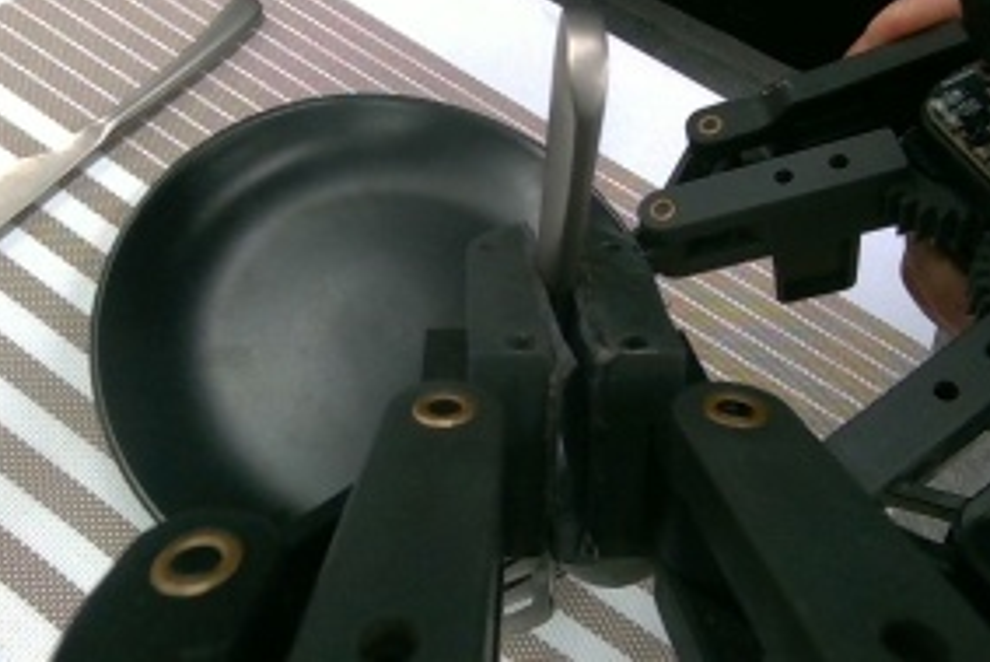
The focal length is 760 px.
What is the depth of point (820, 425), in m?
0.323
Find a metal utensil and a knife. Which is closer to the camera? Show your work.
Metal utensil: pixel (575, 120), depth ≈ 8.1 cm
Knife: pixel (36, 173), depth ≈ 30.4 cm
Comparison: 8.1 < 30.4
Answer: metal utensil
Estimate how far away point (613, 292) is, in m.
0.092
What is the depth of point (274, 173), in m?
0.314
